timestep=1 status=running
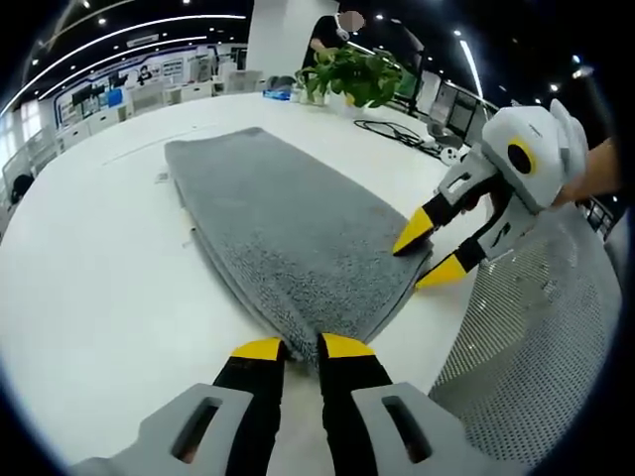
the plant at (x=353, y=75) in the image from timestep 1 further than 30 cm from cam Yes
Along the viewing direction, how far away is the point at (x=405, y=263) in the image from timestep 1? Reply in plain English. That's 17.7 cm.
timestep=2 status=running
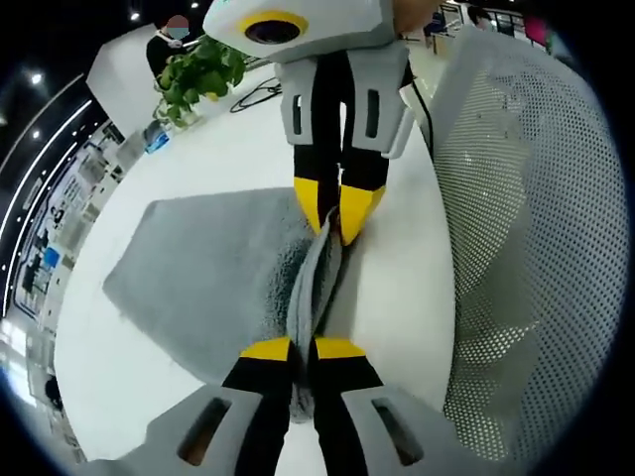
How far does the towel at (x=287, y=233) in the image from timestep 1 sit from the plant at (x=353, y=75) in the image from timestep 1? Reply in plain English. Close to 65.9 cm.
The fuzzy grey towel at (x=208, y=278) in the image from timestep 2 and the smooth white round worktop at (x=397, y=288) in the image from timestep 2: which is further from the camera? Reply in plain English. That would be the fuzzy grey towel.
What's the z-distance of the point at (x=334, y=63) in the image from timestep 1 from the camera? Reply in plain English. The depth is 52.2 cm.
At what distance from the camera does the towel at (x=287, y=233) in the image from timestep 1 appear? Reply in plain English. That's 17.3 cm.
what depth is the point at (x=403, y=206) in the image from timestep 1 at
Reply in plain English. That's 26.7 cm.
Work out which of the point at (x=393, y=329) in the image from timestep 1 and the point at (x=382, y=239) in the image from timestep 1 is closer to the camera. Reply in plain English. The point at (x=393, y=329) in the image from timestep 1 is closer to the camera.
